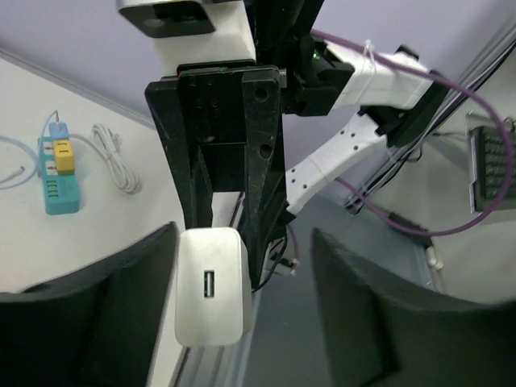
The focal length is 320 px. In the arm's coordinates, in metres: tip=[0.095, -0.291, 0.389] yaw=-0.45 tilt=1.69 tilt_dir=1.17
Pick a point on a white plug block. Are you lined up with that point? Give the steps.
White plug block: at (212, 272)
Where the gripper would land if lowered straight down: (239, 240)
Offset right in the image ≈ -0.009 m
Offset up in the image ≈ -0.014 m
Image right, in the arm's axes = (cos(yaw), sin(yaw)) = (cos(-0.45), sin(-0.45)) = (0.900, -0.435)
Image up, in the arm's axes = (-sin(yaw), cos(yaw)) = (0.435, 0.900)
Move = offset right × image right + offset up × image up = -0.009 × (0.900, -0.435) + (-0.014) × (0.435, 0.900) = (-0.014, -0.009) m
Target = tip + move = (0.095, -0.291) + (-0.014, -0.009) = (0.081, -0.300) m
Distance to move = √((-0.014)² + (-0.009)²) = 0.017 m
Lined up (within 0.02 m)? 0.017 < 0.02, so yes
